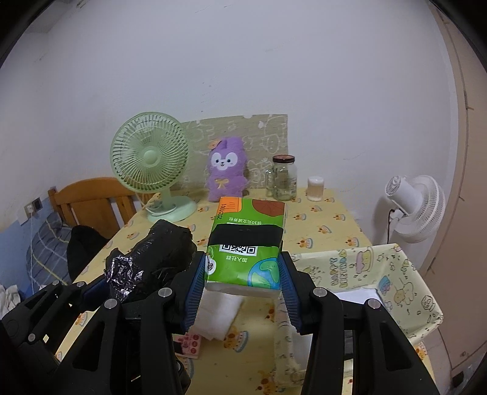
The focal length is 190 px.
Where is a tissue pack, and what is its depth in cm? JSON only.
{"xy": [246, 238], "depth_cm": 11.8}
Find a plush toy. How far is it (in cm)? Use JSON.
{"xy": [227, 159], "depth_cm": 58.9}
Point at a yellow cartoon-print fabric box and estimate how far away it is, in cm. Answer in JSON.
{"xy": [384, 269], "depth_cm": 22.1}
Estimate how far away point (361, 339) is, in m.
0.052
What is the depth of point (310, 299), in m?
0.073
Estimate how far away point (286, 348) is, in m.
0.122
